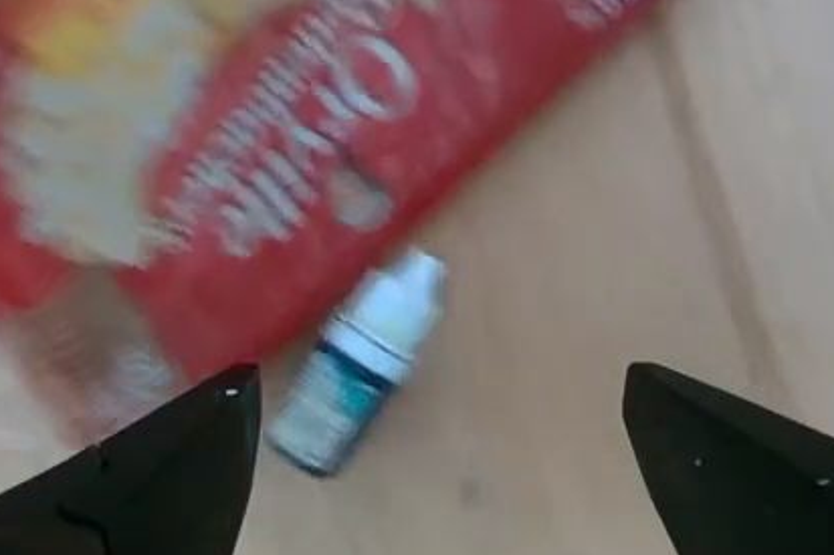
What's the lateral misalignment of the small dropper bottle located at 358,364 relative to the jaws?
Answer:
1.4 centimetres left.
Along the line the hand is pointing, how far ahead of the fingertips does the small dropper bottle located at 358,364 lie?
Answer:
1.8 centimetres.
